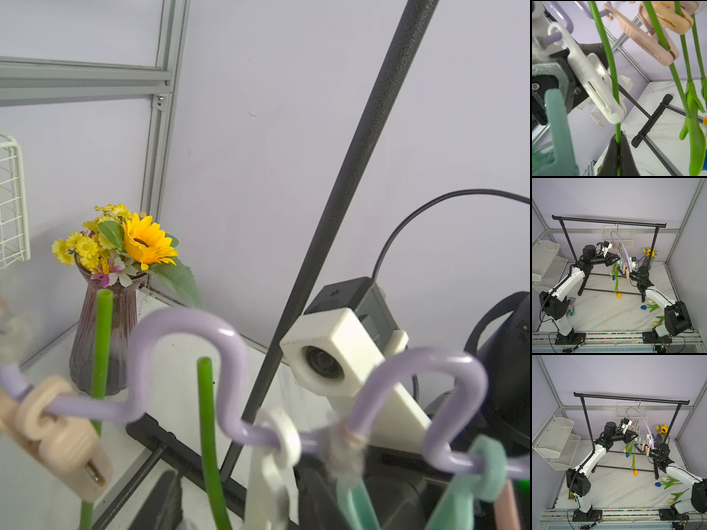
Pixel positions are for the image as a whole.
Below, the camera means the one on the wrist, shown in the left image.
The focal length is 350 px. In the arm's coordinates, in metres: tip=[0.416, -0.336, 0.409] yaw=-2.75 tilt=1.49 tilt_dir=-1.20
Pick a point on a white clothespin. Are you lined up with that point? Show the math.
White clothespin: at (260, 503)
Where the gripper would land if it went straight down: (244, 489)
Gap right in the image ≈ 0.002 m
Gap up in the image ≈ -0.009 m
Image right, in the arm's axes = (cos(yaw), sin(yaw)) = (cos(-2.75), sin(-2.75)) = (-0.924, -0.382)
Image up, in the arm's axes = (-sin(yaw), cos(yaw)) = (0.382, -0.924)
Move = gap right · image right + gap up · image up = 0.002 · (-0.924, -0.382) + (-0.009) · (0.382, -0.924) = (-0.005, 0.008) m
New position = tip + move = (0.416, -0.336) + (-0.005, 0.008) = (0.411, -0.328) m
Length of the move = √((-0.005)² + 0.008²) = 0.009 m
Lined up (within 0.02 m)? 0.009 < 0.02, so yes
